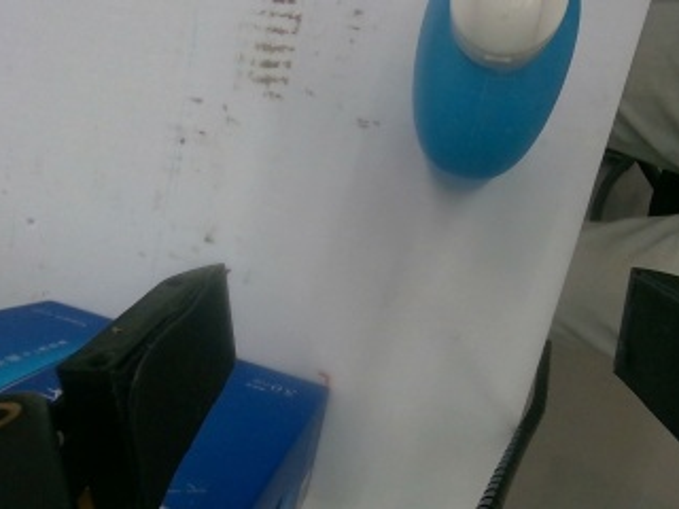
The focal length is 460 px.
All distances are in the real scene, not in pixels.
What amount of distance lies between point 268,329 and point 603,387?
855 millimetres

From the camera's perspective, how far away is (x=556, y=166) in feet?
0.98

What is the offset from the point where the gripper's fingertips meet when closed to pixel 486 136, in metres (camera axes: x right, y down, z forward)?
(0.031, -0.048, 0.042)

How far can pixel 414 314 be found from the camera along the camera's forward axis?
33.1cm

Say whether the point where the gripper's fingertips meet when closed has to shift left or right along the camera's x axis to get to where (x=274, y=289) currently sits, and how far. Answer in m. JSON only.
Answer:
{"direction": "left", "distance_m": 0.067}

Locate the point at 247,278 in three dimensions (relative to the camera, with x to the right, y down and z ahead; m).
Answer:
(-0.069, 0.019, 0.357)

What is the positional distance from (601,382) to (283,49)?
928mm

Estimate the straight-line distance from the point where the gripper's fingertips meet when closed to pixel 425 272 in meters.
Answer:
0.22

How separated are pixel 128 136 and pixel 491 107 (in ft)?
1.01

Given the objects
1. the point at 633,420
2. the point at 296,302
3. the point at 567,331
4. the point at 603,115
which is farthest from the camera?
the point at 633,420

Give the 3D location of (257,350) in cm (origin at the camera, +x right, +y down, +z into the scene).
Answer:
(-6.2, 7.4, 36.1)

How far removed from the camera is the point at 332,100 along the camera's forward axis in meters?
0.33

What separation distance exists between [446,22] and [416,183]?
0.19 metres

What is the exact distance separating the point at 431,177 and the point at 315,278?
11.3cm

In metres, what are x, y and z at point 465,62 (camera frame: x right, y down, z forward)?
(0.039, -0.059, 0.137)

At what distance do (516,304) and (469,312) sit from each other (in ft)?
0.11

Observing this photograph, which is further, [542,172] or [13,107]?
[13,107]

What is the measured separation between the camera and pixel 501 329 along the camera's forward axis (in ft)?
1.05

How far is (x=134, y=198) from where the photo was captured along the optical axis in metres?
0.37

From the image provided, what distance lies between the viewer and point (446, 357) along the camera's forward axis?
0.33 metres

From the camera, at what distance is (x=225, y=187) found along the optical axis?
13.92 inches

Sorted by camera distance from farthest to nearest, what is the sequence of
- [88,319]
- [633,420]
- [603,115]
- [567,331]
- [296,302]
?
[633,420], [567,331], [88,319], [296,302], [603,115]

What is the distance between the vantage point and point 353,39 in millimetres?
320

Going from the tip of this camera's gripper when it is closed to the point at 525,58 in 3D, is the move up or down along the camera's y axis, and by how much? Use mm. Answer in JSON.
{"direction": "up", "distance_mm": 65}

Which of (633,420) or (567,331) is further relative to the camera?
(633,420)

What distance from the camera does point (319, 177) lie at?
0.34 m

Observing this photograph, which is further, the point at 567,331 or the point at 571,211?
the point at 567,331
